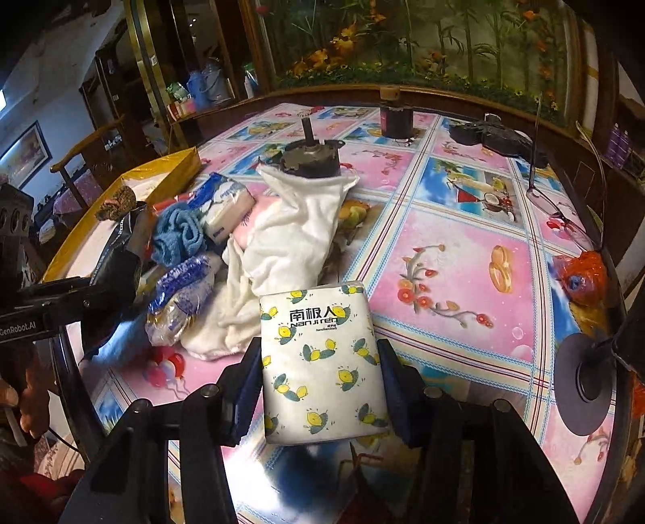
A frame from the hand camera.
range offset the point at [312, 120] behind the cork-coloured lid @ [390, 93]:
189mm
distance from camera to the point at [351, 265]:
190mm
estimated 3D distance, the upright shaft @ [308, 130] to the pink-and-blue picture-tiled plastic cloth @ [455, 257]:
173mm
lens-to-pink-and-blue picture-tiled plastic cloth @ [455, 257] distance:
180mm
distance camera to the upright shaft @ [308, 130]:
202mm
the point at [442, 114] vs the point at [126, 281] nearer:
the point at [126, 281]
